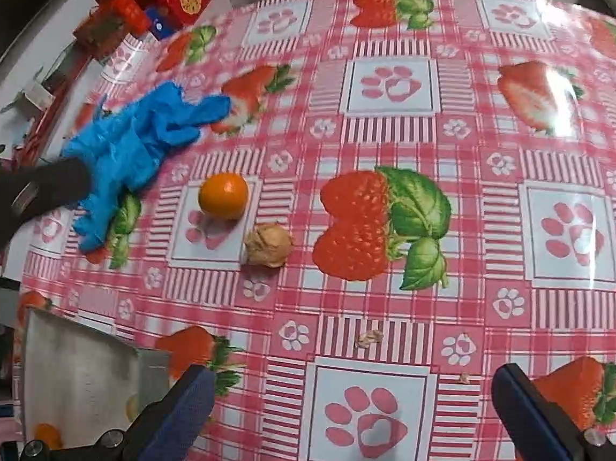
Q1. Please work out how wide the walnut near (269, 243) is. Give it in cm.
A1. 2.9 cm.

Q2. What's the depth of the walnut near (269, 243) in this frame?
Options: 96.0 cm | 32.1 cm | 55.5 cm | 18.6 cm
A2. 18.6 cm

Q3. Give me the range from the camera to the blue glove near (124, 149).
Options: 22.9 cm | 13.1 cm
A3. 22.9 cm

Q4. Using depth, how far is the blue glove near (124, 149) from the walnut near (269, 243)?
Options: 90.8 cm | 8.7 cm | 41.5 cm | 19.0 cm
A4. 19.0 cm

